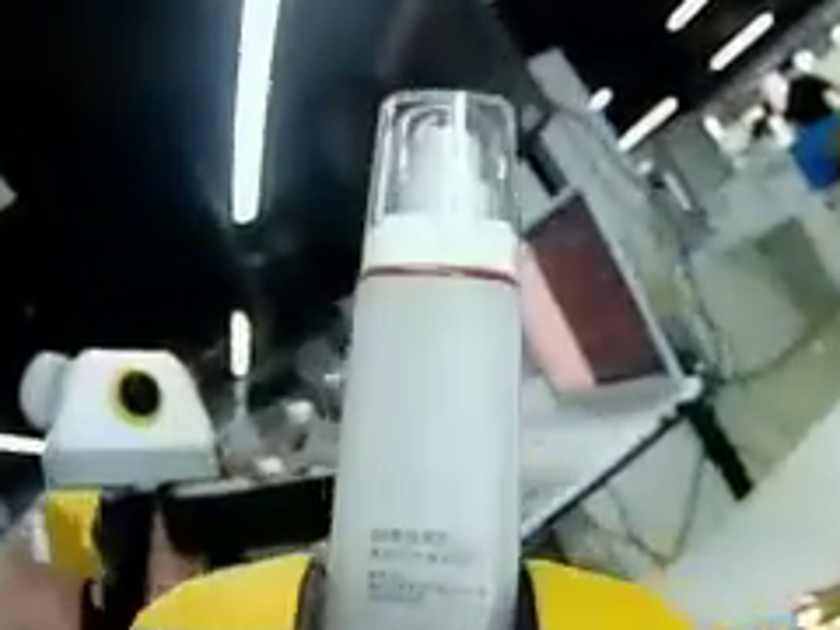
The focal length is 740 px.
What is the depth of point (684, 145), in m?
5.593
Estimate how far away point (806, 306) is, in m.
3.648
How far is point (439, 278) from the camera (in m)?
0.118
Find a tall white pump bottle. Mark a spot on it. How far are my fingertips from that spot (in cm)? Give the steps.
Where the fingertips would meet: at (488, 525), depth ~ 12.8 cm
Tall white pump bottle: at (428, 470), depth ~ 10.1 cm
Forward = object depth - fingertip depth = 10.1 - 12.8 = -2.7 cm
Right of the fingertips ~ -1.1 cm
Down from the fingertips ~ -2.0 cm
Distance = sqrt(forward**2 + right**2 + down**2) = sqrt((-2.7)**2 + (-1.1)**2 + (-2.0)**2) = 3.5 cm
